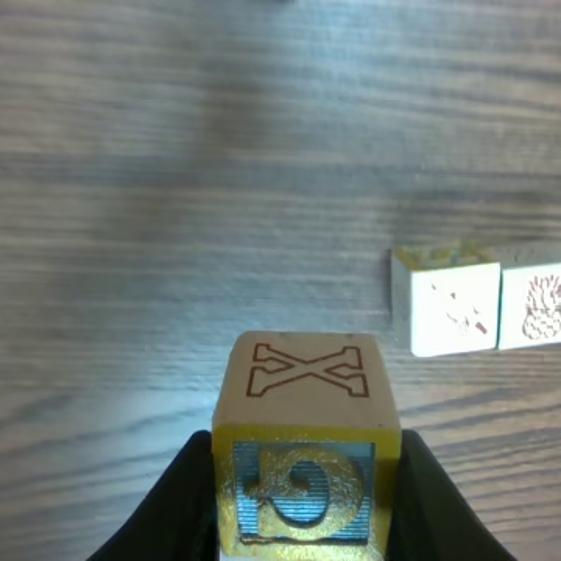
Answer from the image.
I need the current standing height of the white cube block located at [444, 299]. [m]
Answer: 0.031
